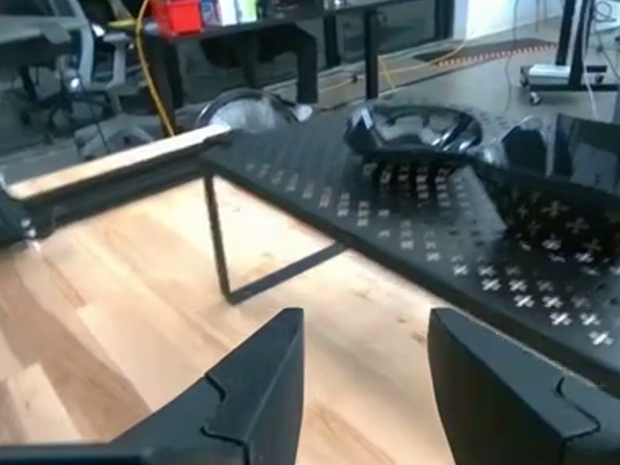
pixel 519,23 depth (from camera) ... 454.9 cm
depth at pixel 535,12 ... 450.1 cm
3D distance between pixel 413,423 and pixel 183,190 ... 45.3 cm
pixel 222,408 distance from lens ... 6.5 cm
